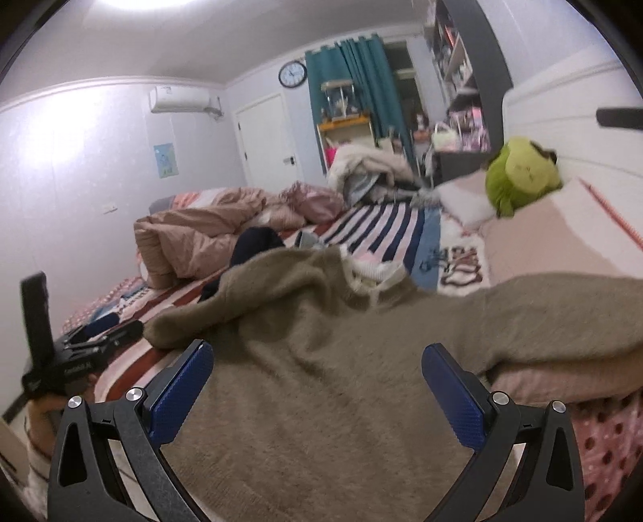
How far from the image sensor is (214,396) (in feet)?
0.983

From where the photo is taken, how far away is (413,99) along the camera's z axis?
88.30 inches

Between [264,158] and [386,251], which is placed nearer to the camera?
[386,251]

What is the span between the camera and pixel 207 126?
2.697 m

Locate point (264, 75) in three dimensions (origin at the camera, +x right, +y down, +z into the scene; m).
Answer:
(-0.742, -2.798, 2.605)

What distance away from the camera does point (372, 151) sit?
5.594 ft

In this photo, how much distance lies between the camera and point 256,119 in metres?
2.983

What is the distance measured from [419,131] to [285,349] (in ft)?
9.769

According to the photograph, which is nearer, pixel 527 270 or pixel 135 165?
pixel 527 270

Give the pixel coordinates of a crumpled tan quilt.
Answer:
(193, 233)

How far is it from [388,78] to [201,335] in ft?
10.128

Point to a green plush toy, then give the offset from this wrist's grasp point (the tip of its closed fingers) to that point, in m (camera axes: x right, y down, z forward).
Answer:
[518, 173], offset (0.565, -0.318, 0.350)

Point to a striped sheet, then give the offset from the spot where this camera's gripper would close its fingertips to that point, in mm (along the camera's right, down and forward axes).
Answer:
(381, 225), offset (266, -234, 855)

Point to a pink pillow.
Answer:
(542,237)

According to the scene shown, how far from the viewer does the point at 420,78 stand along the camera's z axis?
2056mm

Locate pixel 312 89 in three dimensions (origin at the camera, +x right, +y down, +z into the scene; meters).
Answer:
(-0.059, -2.295, 2.463)

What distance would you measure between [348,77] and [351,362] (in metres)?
3.134

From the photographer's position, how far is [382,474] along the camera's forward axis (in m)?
0.166

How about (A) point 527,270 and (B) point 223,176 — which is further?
(B) point 223,176

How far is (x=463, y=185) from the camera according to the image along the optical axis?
37.89 inches

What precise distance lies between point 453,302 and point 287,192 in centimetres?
94.3
